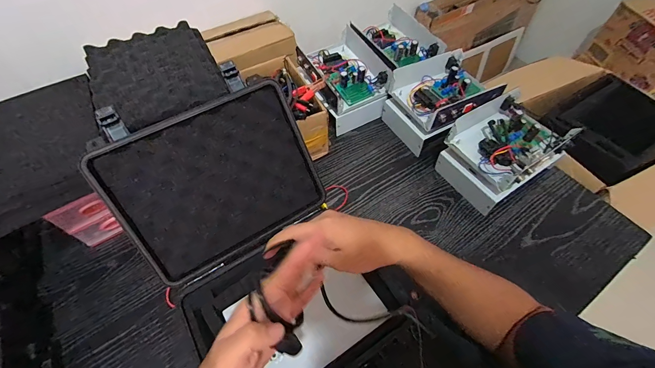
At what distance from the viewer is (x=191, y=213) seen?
18.10 inches

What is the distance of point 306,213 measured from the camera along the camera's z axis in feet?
1.708

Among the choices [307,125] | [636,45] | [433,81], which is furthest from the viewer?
[636,45]

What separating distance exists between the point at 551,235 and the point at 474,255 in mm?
166

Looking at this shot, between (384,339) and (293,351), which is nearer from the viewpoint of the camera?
(293,351)

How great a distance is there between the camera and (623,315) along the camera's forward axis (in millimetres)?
1437

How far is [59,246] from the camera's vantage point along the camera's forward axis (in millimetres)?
629

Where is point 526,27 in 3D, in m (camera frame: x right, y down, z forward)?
(1.184, -0.931, 1.831)

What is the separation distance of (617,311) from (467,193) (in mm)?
1450

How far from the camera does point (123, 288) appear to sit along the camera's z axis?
22.18 inches

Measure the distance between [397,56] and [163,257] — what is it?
26.43 inches

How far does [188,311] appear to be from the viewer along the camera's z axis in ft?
1.452

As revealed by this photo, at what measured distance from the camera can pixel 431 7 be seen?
4.668 ft

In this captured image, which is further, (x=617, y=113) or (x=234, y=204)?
(x=617, y=113)

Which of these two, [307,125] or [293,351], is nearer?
[293,351]

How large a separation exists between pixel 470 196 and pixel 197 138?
51.5 cm

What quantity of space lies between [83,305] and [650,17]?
225.6 cm

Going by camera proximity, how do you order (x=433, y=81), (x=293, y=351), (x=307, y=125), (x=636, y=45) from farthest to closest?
(x=636, y=45) → (x=433, y=81) → (x=307, y=125) → (x=293, y=351)

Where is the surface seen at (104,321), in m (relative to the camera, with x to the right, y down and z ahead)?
(-0.379, 0.233, 0.527)

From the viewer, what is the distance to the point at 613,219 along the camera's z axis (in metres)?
0.605

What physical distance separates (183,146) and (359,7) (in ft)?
5.075

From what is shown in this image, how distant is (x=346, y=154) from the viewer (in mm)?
717

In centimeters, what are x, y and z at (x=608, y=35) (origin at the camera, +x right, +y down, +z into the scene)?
(133.7, -70.7, 146.8)
